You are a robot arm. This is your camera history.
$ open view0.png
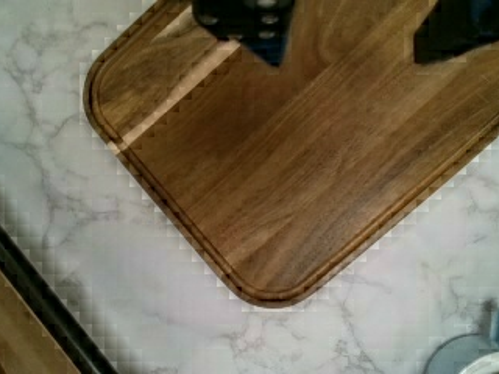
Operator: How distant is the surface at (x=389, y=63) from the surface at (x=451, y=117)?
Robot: About 0.076 m.
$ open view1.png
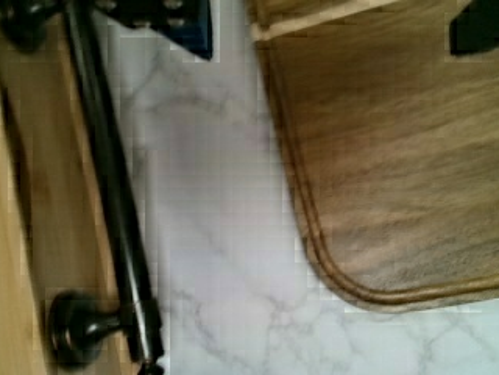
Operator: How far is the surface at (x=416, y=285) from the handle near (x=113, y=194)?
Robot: About 0.219 m.
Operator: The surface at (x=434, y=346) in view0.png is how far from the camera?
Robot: Looks like 0.444 m.
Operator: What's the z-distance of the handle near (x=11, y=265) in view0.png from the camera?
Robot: 0.399 m from the camera.
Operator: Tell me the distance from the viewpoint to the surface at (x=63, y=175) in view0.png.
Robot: I'd say 0.486 m.
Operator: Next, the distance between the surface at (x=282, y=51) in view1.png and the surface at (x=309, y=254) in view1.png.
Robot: Roughly 0.157 m.
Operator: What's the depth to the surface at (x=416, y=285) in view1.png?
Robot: I'd say 0.346 m.
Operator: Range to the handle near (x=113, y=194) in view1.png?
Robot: Close to 0.307 m.
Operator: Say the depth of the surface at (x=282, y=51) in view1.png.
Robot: Roughly 0.376 m from the viewpoint.
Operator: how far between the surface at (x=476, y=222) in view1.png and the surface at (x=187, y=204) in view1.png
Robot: It's about 0.214 m.
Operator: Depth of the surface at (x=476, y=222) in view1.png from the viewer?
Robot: The camera is 0.342 m from the surface at (x=476, y=222) in view1.png.
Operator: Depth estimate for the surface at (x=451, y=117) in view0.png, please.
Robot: It's about 0.438 m away.
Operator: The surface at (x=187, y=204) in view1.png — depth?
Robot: 0.392 m from the camera.
